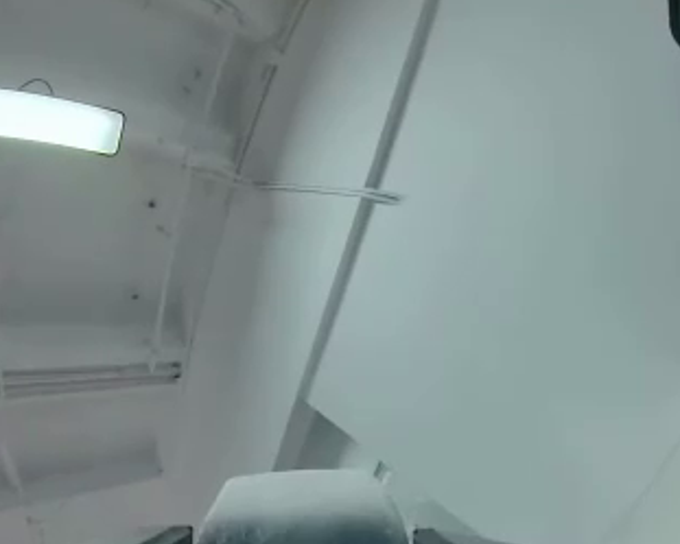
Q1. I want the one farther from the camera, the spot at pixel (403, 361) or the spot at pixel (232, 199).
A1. the spot at pixel (232, 199)

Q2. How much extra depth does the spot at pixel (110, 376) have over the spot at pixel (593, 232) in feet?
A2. ~3.4 feet

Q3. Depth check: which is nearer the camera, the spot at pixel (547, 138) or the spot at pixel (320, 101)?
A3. the spot at pixel (547, 138)

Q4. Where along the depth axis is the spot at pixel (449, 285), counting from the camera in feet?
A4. ~4.3 feet

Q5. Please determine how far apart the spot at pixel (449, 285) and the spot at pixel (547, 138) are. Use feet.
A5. ~2.2 feet

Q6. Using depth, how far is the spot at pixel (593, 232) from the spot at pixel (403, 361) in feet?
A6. ~2.9 feet

